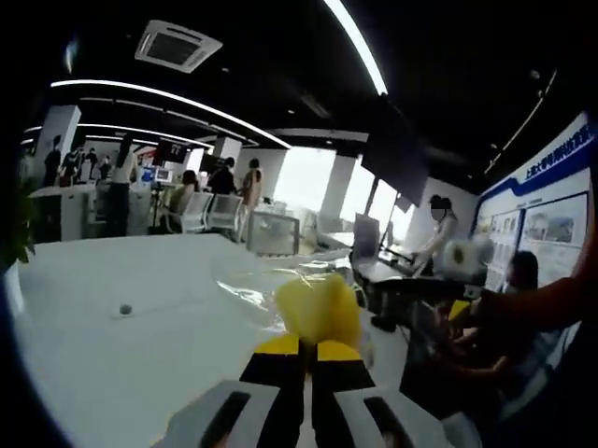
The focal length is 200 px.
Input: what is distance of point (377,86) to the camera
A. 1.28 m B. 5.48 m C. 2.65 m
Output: A
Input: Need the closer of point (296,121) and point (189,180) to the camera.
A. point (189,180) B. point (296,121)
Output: A
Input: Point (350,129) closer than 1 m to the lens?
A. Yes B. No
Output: B
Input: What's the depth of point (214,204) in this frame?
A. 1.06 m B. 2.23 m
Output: B
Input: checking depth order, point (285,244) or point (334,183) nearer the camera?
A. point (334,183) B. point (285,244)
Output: B
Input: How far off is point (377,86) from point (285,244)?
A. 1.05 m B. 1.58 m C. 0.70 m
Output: B
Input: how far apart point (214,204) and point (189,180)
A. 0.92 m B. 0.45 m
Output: B
